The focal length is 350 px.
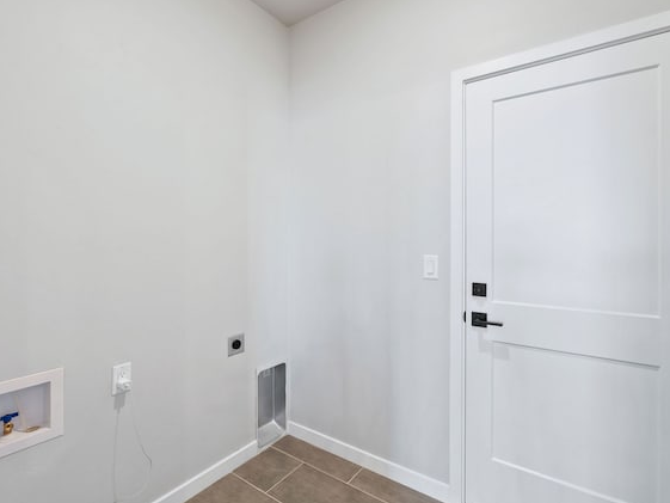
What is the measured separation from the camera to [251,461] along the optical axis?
6.76 ft

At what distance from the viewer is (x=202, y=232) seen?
1828mm

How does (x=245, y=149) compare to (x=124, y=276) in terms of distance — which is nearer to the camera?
(x=124, y=276)

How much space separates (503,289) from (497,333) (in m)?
0.21

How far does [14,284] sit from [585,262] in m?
2.15

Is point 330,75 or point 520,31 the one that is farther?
point 330,75

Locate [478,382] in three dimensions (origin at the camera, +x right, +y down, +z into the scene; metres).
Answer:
(0.68, 0.62, 1.66)

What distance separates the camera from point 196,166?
1.79 meters

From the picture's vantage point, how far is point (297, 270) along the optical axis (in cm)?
233

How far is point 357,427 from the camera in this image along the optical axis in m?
2.07

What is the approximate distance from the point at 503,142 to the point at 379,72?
0.81m

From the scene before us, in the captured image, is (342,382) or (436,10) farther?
(342,382)

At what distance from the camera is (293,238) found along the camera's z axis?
2.35m

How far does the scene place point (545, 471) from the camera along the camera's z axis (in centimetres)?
152

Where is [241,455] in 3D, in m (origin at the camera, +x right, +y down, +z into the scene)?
(-0.54, 1.19, 2.04)

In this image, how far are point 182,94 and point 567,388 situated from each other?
2.21 meters

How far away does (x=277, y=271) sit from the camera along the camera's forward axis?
7.54 feet

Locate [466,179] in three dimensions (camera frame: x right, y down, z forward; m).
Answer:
(0.63, -0.34, 1.67)

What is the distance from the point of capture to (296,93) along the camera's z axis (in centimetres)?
232

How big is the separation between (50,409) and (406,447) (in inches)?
64.1

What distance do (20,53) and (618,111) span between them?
2.20 metres
